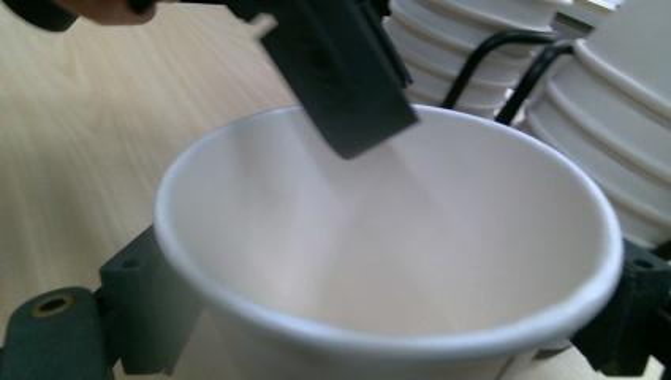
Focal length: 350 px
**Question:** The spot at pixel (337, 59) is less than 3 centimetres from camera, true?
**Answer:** no

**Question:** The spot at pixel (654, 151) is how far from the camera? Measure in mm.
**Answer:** 115 millimetres

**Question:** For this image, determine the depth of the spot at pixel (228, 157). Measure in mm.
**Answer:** 83 millimetres

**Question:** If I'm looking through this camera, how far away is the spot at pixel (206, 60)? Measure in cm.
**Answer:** 32.7 centimetres

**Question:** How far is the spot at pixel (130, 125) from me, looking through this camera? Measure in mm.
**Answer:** 233 millimetres

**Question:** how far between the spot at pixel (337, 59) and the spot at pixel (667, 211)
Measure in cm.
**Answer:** 13.0 centimetres

